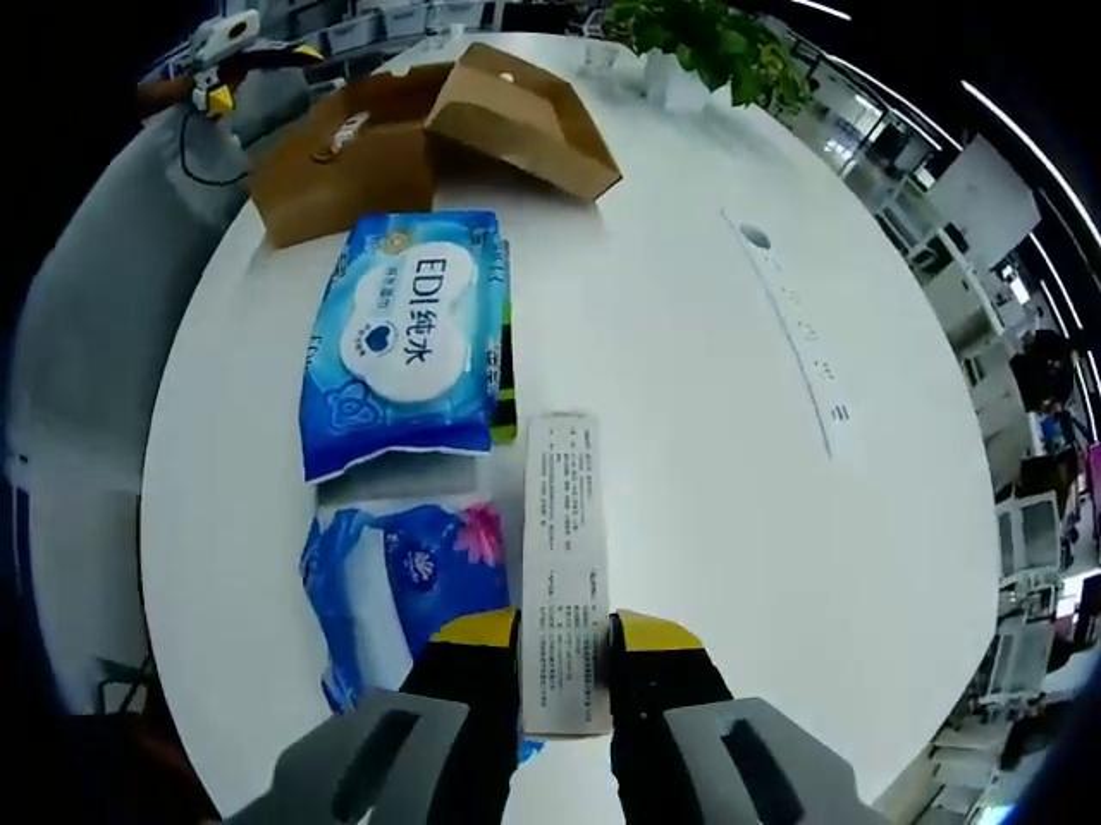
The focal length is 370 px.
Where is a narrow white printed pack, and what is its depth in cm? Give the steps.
Pixel: (565, 550)
Edge pixels: (523, 576), (606, 575)
Span in pixels = √((606 − 523)² + (576 − 575)²) = 83 px
True span ≈ 2.7 cm
Distance from the camera = focal length × true span / span in pixels = 370 × 2.7 / 83 = 12.0 cm
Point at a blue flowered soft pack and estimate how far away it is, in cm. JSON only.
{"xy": [405, 585], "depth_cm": 11.6}
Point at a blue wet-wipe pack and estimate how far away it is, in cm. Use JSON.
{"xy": [405, 344], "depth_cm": 17.1}
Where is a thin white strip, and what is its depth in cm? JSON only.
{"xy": [792, 327], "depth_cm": 27.8}
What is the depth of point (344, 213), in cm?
21.5
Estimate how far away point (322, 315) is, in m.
0.176
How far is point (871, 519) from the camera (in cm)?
23.1
